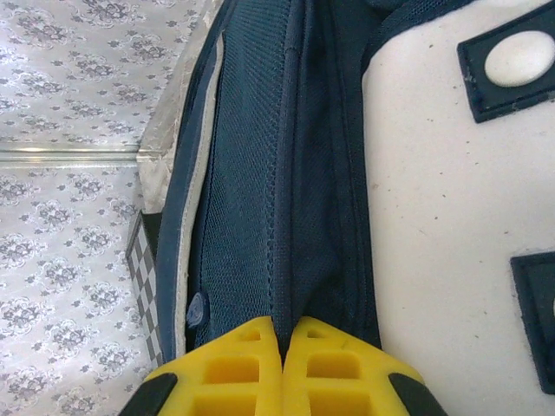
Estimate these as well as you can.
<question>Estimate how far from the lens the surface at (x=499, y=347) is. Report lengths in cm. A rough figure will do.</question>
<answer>Estimated at 8 centimeters.</answer>
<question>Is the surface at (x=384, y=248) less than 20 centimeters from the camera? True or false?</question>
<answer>true</answer>
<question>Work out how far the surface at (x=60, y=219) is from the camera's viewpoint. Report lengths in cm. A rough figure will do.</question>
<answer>Around 65 centimeters.</answer>
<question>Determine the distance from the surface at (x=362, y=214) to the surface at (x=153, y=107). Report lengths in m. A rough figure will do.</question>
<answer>They're about 0.62 meters apart.</answer>
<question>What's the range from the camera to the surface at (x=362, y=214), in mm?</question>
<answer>Close to 111 millimeters.</answer>
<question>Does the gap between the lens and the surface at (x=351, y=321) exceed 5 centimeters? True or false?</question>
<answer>true</answer>
